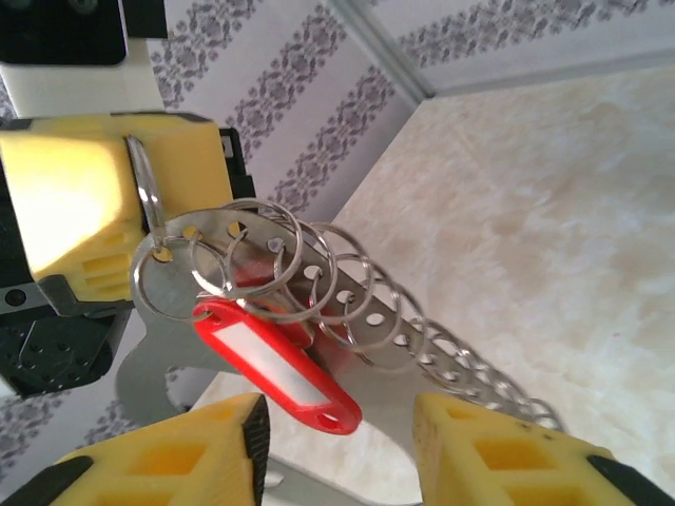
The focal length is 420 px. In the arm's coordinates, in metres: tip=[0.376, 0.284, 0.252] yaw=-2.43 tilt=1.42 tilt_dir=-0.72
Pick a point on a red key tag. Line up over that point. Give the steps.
Red key tag: pixel (276, 368)
Where the gripper would land: (340, 414)
Offset right in the picture ≈ -0.005 m
Offset up in the picture ≈ 0.007 m
Picture right, in the arm's axes = (cos(yaw), sin(yaw)) = (cos(-2.43), sin(-2.43)) = (-0.757, -0.653)
Picture up, in the arm's axes = (-sin(yaw), cos(yaw)) = (0.653, -0.757)
Move = offset right × picture right + offset up × picture up = -0.005 × (-0.757, -0.653) + 0.007 × (0.653, -0.757) = (0.008, -0.002) m
Target = tip + move = (0.376, 0.284) + (0.008, -0.002) = (0.384, 0.282) m
Distance to move = √(0.008² + (-0.002)²) = 0.008 m
Lined up before moving (within 0.02 m)? 0.008 < 0.02, so yes
